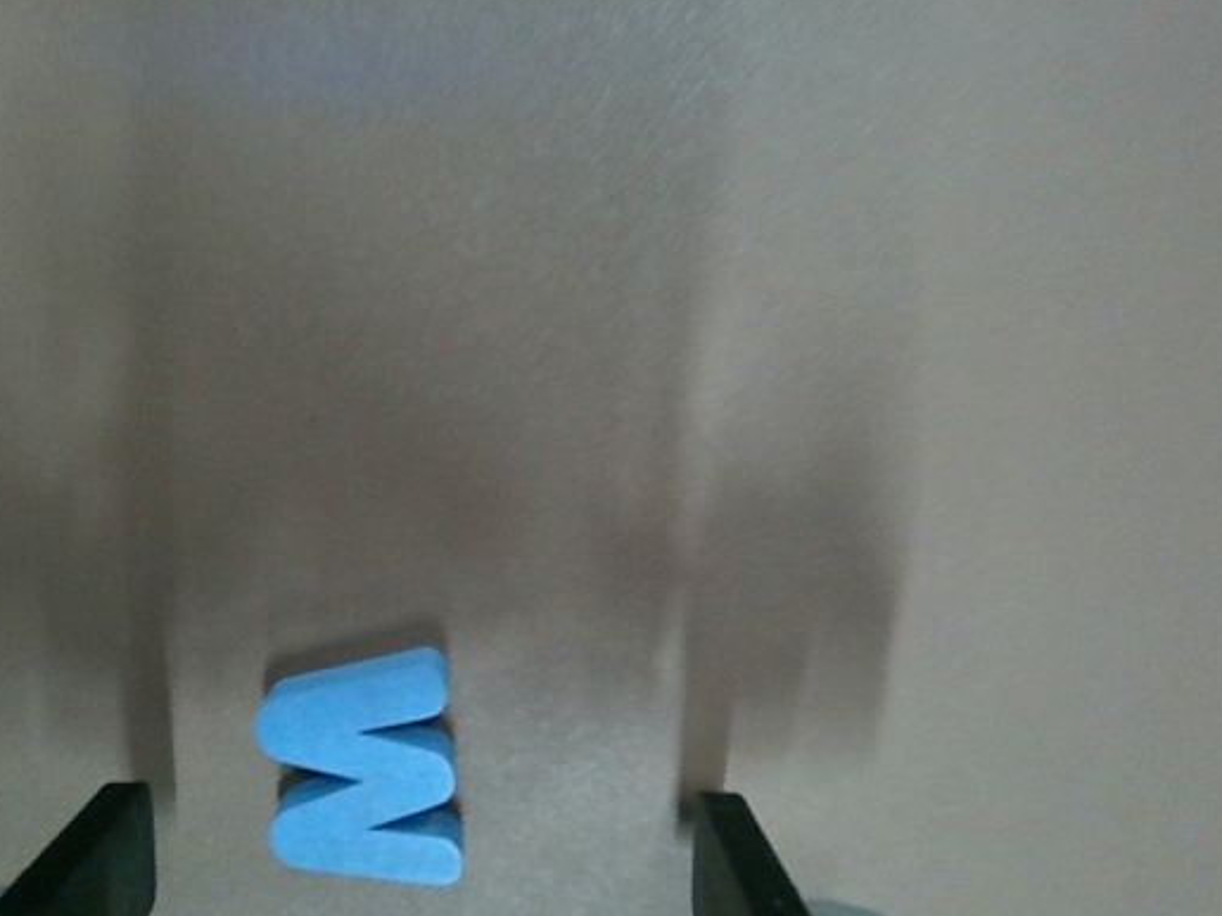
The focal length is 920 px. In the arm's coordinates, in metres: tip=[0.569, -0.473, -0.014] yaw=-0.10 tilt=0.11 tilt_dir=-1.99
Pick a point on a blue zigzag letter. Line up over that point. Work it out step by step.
Blue zigzag letter: pixel (368, 822)
Spot straight below the gripper: (426, 837)
Error right in the picture ~ -0.007 m
Error up in the picture ~ 0.011 m
Picture right, in the arm's axes = (cos(yaw), sin(yaw)) = (cos(-0.10), sin(-0.10)) = (0.995, -0.100)
Picture up, in the arm's axes = (-sin(yaw), cos(yaw)) = (0.100, 0.995)
Move = error right * picture right + error up * picture up = -0.007 * (0.995, -0.100) + 0.011 * (0.100, 0.995) = (-0.006, 0.012) m
Target = tip + move = (0.569, -0.473) + (-0.006, 0.012) = (0.563, -0.461) m
Distance to move = sqrt((-0.006)**2 + 0.012**2) = 0.013 m
Already lined up (within 0.02 m)? 0.013 < 0.02, so yes
